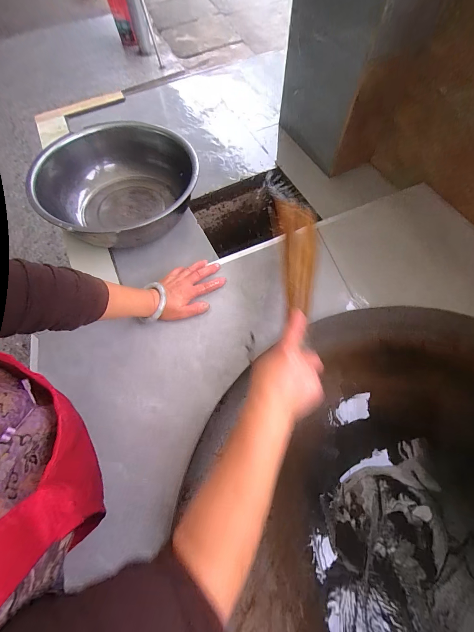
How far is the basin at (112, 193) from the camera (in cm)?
65.2
